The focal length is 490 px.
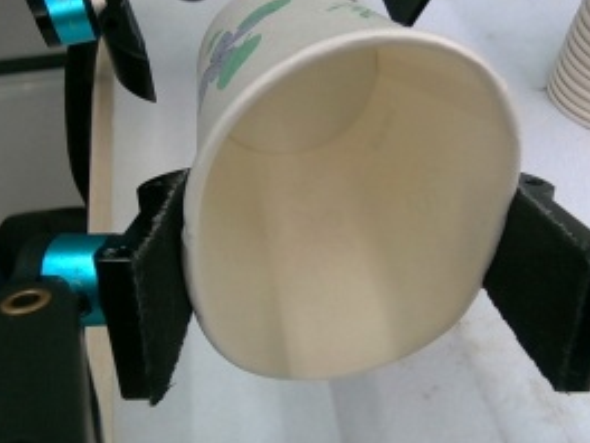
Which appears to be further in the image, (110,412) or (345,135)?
(110,412)

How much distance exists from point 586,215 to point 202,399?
19.8 centimetres

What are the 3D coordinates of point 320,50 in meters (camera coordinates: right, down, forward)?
(0.004, -0.024, 0.069)

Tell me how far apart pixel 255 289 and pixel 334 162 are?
5.7 cm

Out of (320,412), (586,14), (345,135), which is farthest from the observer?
(586,14)

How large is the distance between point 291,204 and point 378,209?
1.00 inches

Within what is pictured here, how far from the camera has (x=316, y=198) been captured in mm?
140

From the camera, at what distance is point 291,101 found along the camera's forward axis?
141 millimetres

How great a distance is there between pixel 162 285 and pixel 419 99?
0.066 meters

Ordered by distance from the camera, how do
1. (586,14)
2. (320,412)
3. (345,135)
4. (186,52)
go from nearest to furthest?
(345,135)
(320,412)
(586,14)
(186,52)

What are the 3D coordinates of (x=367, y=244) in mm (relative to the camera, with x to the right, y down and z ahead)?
(19, 6, 124)

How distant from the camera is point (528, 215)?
89mm

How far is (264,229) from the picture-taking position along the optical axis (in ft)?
0.415

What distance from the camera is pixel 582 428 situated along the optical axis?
6.92 inches

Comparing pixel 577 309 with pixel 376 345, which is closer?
pixel 577 309

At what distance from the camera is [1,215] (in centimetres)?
111.1

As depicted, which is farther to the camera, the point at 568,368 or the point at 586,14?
the point at 586,14

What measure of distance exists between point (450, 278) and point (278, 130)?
72 millimetres

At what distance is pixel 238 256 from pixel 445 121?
0.053 metres

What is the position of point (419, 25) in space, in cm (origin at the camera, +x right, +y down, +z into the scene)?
(8.7, -13.6, 33.9)

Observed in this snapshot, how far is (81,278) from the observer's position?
3.04 inches

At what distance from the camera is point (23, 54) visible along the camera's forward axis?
1.426 meters

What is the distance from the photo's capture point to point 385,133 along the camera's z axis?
0.130 metres
